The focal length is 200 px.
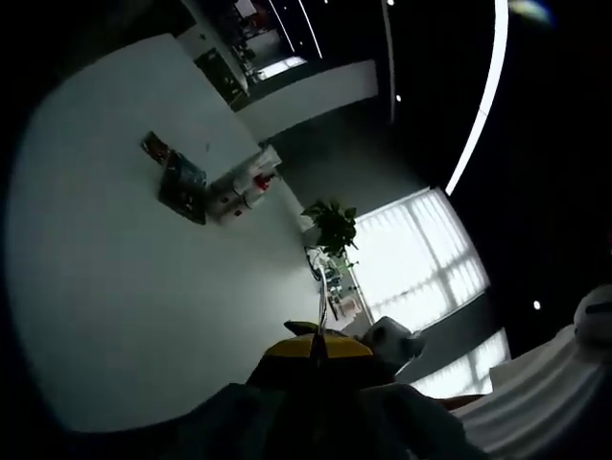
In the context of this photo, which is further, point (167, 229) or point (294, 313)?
point (294, 313)

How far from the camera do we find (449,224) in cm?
236.1

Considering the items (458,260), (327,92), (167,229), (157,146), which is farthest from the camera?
(327,92)

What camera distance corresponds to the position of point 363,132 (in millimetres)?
3167

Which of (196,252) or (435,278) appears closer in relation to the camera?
(196,252)

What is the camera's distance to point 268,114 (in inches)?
97.39

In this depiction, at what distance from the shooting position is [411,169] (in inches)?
107.80

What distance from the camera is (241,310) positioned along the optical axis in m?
0.360

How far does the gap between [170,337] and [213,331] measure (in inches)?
3.43

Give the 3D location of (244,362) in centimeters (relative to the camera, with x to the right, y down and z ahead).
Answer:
(-11.0, 22.4, 28.3)

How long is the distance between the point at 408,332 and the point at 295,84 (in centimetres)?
284.6

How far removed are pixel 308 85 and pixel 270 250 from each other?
2.550 meters

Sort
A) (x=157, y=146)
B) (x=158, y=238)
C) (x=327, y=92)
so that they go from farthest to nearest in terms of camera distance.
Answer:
(x=327, y=92)
(x=157, y=146)
(x=158, y=238)

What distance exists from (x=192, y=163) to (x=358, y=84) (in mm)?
2948

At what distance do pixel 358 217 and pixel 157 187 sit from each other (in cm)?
263.8

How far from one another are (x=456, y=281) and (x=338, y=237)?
81.29 inches

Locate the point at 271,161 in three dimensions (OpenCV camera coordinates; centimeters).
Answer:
(-7.2, -14.2, 40.4)

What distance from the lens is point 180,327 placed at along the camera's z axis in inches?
8.25

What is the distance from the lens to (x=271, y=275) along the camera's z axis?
583 millimetres

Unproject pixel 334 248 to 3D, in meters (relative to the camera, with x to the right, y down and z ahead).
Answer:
(0.184, 0.118, 1.307)

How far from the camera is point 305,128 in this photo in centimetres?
347.6

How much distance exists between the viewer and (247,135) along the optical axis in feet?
3.277

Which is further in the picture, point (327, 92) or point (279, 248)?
point (327, 92)
